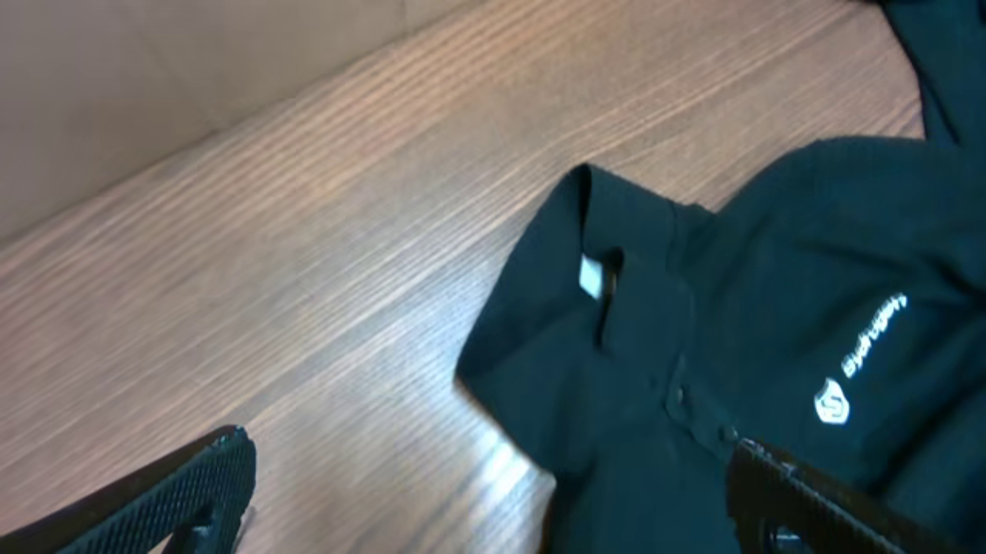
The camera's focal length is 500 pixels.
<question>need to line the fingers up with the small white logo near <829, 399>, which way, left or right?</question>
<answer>Right</answer>
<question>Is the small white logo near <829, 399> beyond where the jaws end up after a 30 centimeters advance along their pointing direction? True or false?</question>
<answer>False</answer>
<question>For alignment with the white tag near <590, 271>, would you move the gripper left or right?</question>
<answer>Right</answer>
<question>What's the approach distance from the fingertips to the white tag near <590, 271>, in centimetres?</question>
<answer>19.7 centimeters</answer>
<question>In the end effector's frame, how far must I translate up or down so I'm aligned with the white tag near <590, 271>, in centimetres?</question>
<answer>5.4 centimeters down</answer>
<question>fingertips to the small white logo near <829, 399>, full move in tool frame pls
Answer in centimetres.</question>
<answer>19.5 centimeters right, 11.8 centimeters down and 15.8 centimeters forward</answer>
